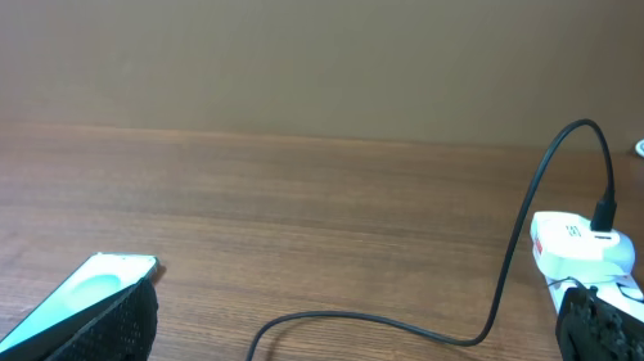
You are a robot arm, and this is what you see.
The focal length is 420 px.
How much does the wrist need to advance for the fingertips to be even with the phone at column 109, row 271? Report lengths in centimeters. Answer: It's 21.5 cm.
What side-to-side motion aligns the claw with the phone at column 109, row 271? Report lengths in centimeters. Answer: 22.0 cm to the left, roughly.
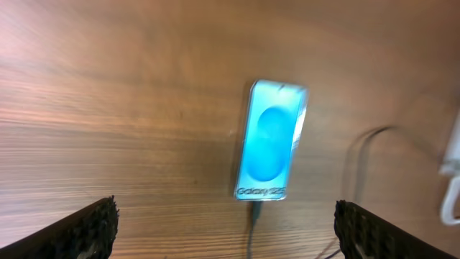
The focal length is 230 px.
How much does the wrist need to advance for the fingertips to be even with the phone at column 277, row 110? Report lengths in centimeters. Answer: It's 19.2 cm.
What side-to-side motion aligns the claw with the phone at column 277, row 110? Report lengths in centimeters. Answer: 5.6 cm to the right, roughly.
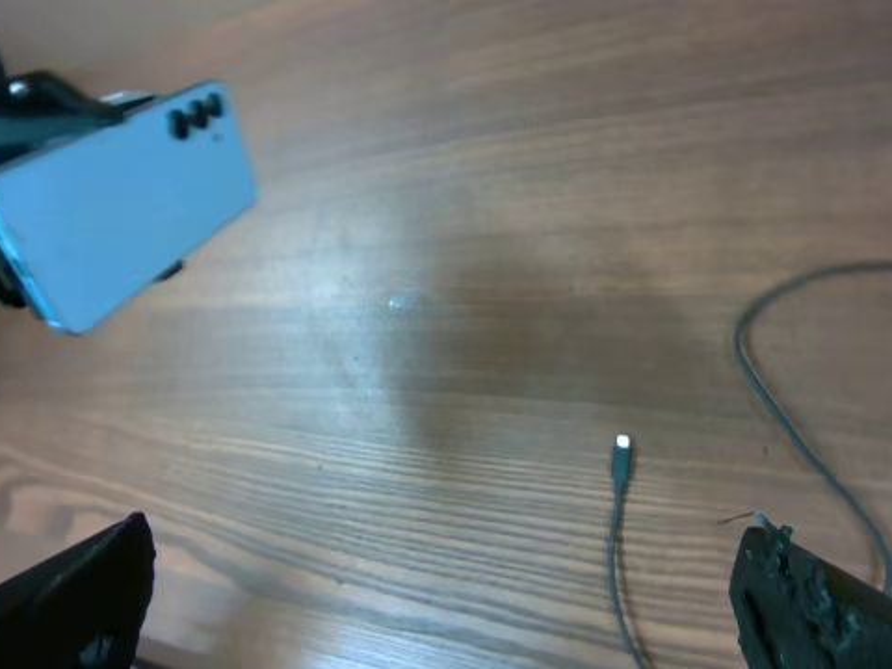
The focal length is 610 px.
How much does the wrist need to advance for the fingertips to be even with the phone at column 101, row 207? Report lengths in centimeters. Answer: It's 17.8 cm.
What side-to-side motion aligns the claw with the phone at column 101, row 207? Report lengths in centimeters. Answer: 14.5 cm to the left, roughly.
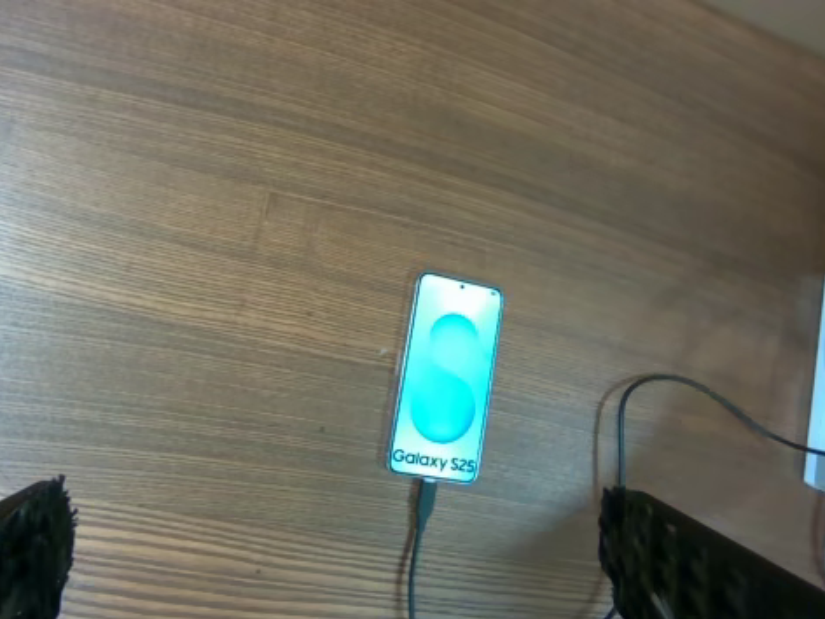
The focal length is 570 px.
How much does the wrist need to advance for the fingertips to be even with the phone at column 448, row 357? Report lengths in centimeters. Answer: It's 29.0 cm.
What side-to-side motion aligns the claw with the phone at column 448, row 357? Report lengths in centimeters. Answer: 7.4 cm to the right, roughly.
